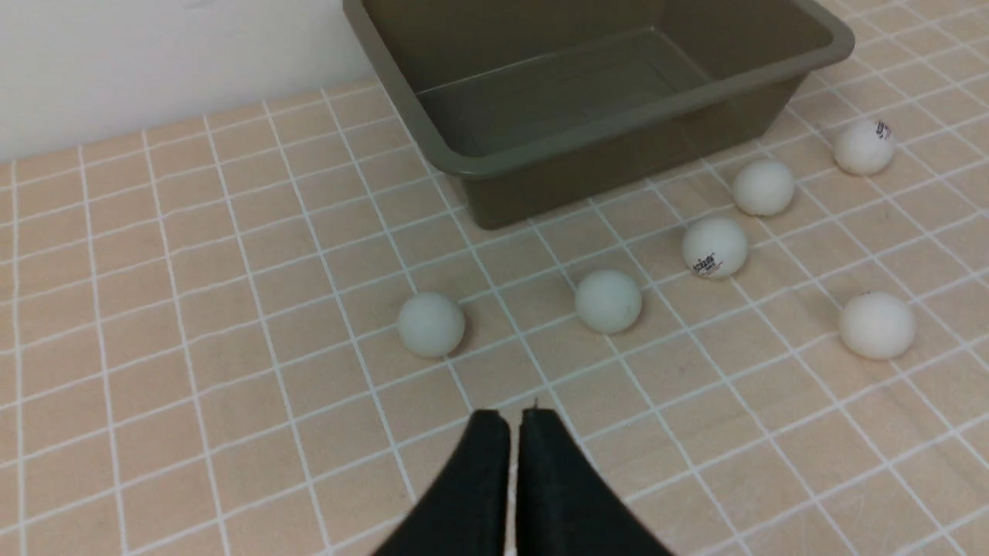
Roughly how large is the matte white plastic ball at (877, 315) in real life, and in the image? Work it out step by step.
Actual size ≈ 3.8 cm
Opposite edges: (877, 292), (877, 359)
Apparent size = 359 − 292 = 67 px
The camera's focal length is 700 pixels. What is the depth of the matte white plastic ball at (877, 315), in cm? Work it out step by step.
Depth = focal length × actual size / apparent size = 700 × 3.8 / 67 = 39.7 cm
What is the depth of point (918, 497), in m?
0.36
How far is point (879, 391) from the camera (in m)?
0.40
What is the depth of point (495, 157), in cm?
39.4
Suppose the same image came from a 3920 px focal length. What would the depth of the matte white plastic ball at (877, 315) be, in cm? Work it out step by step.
Depth = focal length × actual size / apparent size = 3920 × 3.8 / 67 = 222.3 cm
